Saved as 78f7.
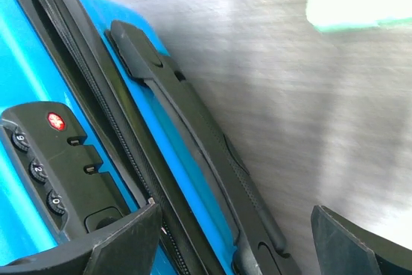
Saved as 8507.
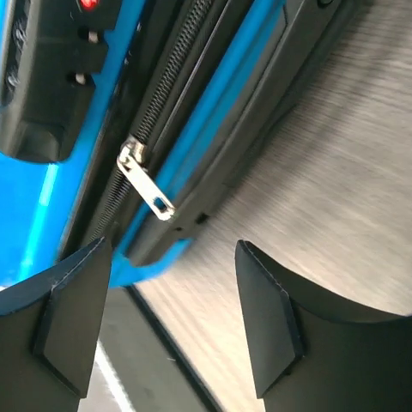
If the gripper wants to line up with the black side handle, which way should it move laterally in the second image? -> left
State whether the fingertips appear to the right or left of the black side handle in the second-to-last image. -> left
